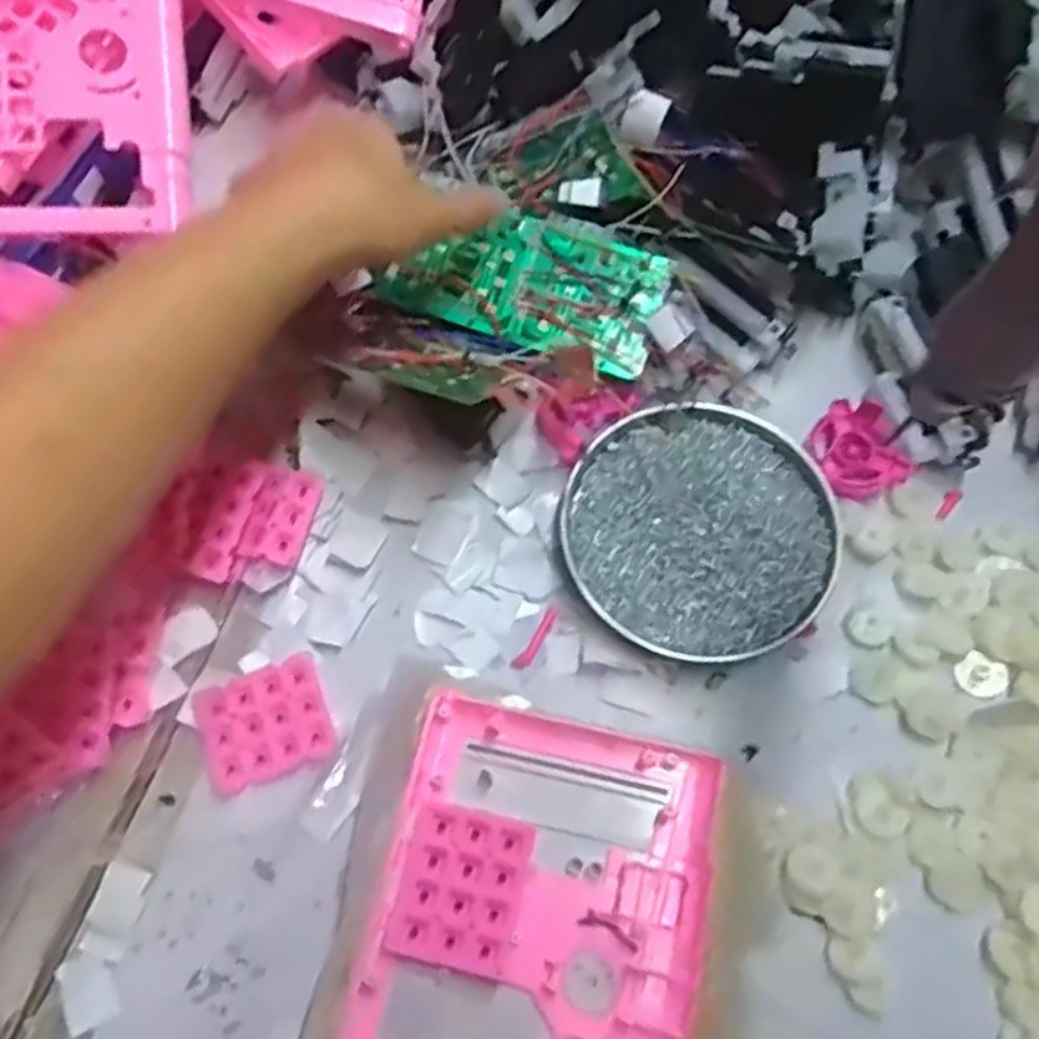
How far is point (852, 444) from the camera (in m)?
0.468
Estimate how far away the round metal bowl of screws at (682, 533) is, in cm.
45.5
